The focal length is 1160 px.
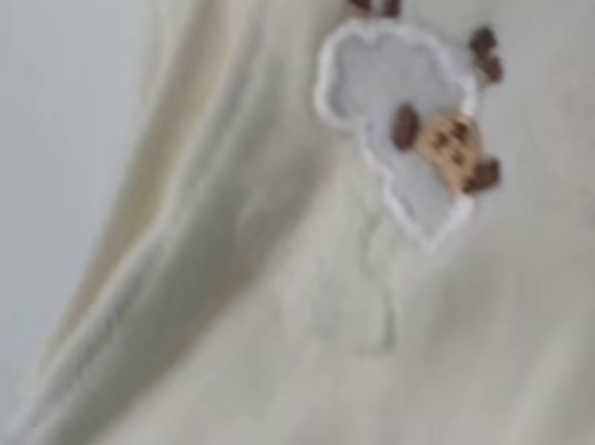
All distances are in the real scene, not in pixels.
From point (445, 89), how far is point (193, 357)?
64mm

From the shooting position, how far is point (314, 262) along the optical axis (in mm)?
176

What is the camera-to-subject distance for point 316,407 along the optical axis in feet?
0.581

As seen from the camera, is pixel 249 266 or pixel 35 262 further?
pixel 35 262

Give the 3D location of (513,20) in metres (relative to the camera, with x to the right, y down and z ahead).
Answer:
(0.029, -0.027, 0.154)

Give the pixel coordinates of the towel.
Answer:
[557,390]

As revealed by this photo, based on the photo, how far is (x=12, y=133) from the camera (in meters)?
0.326

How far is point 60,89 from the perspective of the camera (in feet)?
1.010

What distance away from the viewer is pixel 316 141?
0.176m

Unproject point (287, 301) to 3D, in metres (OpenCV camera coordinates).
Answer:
(-0.002, 0.012, 0.181)

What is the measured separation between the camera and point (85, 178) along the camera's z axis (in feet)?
0.982

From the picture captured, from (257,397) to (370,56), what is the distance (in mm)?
57

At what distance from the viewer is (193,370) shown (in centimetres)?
19.1

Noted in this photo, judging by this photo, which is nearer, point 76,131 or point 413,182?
point 413,182

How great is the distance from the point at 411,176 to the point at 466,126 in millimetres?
12

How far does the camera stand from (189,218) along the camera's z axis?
18.2 cm

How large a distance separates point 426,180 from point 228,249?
0.124 ft
